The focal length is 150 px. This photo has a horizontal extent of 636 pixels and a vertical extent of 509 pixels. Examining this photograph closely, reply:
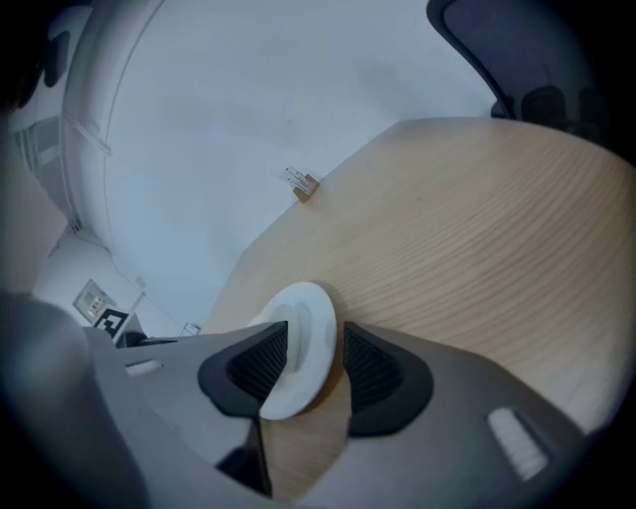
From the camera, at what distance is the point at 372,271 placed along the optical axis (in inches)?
5.94

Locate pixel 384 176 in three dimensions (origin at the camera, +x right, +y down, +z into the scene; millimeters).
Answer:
(124, -140, 248)

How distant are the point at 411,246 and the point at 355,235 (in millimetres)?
86

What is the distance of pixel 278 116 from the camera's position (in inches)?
17.11

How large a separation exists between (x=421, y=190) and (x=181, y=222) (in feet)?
3.84

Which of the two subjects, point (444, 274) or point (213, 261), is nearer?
point (444, 274)

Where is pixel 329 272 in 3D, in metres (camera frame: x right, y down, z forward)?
(0.016, 0.028, 0.198)

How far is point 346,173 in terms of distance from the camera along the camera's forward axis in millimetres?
405

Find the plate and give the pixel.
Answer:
(303,329)

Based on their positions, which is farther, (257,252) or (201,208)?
(201,208)

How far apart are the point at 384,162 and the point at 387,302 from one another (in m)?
0.30

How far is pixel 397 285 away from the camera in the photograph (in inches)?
4.79

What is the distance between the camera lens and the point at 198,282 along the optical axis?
115.2 centimetres

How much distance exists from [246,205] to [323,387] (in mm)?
748

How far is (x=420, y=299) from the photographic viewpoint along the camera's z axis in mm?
100

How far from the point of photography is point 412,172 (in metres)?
0.19

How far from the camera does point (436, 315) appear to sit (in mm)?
85

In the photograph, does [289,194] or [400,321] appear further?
[289,194]
